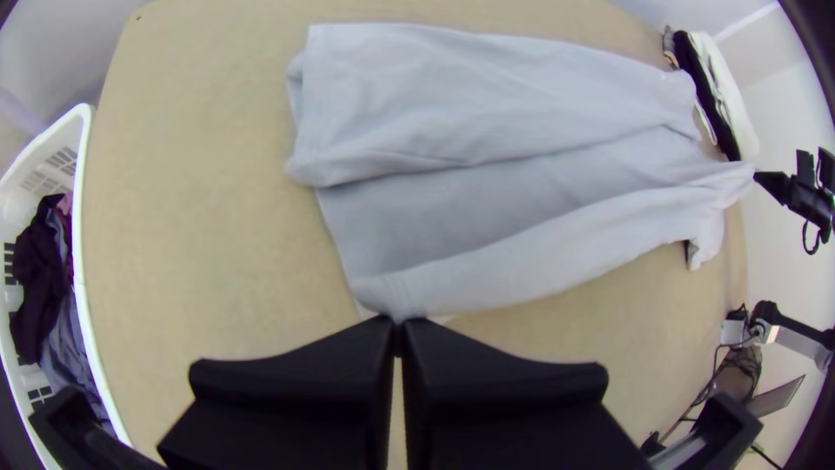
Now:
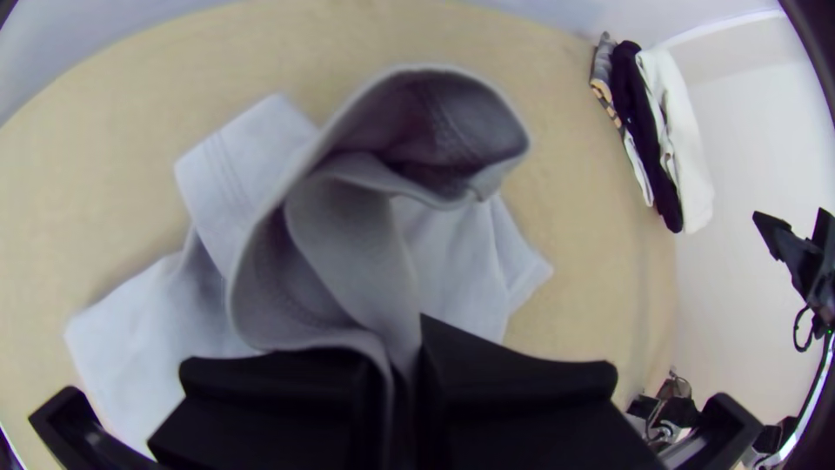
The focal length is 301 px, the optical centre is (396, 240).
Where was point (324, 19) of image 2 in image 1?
out of view
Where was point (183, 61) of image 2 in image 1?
out of view
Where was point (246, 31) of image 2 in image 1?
out of view
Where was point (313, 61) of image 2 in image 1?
out of view
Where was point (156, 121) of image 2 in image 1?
out of view
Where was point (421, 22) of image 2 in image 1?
out of view
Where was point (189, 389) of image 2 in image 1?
on the gripper
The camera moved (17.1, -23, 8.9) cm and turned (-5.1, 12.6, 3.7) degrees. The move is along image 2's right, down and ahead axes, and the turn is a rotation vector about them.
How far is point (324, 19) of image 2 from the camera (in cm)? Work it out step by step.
Same point in image 1: out of view, so can't triangulate
Depth ≈ 19.1 cm
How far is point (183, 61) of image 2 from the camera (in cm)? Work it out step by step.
Same point in image 1: out of view, so can't triangulate
Depth ≈ 15.0 cm
